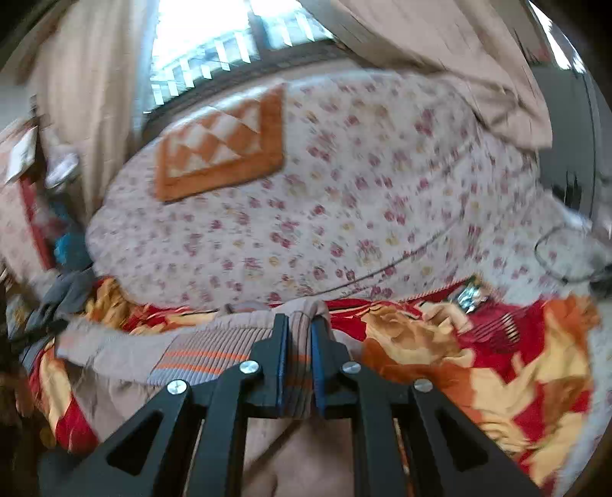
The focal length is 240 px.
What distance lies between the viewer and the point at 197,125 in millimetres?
536

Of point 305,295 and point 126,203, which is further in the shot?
point 126,203

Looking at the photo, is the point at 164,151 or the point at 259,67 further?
the point at 259,67

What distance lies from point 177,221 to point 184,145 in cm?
22.1

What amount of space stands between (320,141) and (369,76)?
0.24 m

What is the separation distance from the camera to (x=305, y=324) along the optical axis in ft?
0.39

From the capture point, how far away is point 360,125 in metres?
0.46

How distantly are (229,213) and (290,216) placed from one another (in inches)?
6.18

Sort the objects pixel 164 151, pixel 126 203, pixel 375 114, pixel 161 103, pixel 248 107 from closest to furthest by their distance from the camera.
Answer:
pixel 375 114, pixel 248 107, pixel 164 151, pixel 126 203, pixel 161 103

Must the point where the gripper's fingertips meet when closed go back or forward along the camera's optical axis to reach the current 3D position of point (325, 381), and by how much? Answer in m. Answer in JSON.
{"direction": "back", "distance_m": 0.054}

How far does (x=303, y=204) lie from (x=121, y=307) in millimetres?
650

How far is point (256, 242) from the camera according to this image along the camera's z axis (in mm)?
545

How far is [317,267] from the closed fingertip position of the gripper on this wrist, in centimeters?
37.8

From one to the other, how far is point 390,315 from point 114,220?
0.92 metres

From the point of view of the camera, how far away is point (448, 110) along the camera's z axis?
1.303 feet

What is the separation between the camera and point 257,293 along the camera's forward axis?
21.12 inches

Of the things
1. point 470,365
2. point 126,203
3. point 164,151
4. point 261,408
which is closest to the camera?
point 261,408

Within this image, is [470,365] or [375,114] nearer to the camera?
[470,365]

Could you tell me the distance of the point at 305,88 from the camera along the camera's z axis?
0.48 metres

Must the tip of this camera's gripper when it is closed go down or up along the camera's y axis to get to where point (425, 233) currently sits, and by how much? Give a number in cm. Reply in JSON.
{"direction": "up", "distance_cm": 9.6}

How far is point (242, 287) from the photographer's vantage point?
544 mm

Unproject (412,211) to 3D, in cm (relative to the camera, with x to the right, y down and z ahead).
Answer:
(25.7, -10.9, 46.7)

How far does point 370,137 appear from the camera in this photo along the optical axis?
1.519ft

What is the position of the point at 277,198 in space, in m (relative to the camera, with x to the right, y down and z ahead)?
(-0.044, -0.148, 0.543)

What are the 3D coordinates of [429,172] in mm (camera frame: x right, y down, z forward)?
(314, -209, 463)

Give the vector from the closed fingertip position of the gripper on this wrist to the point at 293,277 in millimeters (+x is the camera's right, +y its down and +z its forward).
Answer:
(-6, -1, 386)

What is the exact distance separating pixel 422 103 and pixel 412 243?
1.147ft
